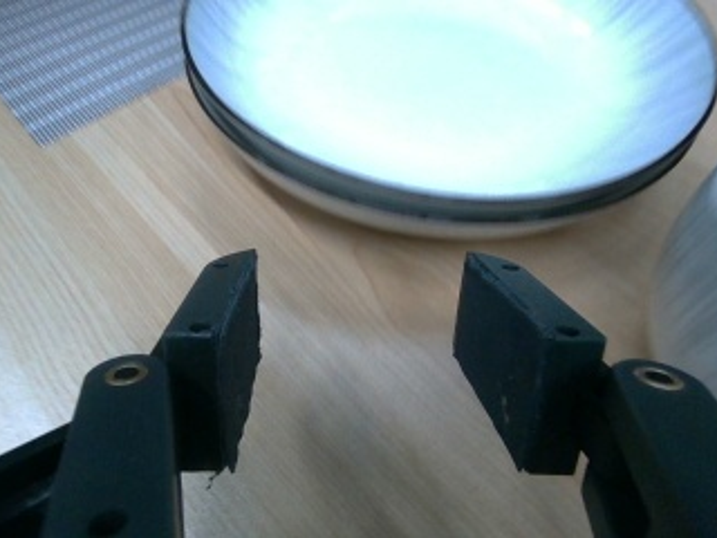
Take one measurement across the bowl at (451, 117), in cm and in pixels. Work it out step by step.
Physical size ≈ 14.1 cm
Edge pixels: (211, 118), (704, 118)
Apparent size = 704 − 211 = 493 px
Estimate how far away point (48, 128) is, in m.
0.19
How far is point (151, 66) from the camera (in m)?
0.21
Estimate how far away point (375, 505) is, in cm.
11.9
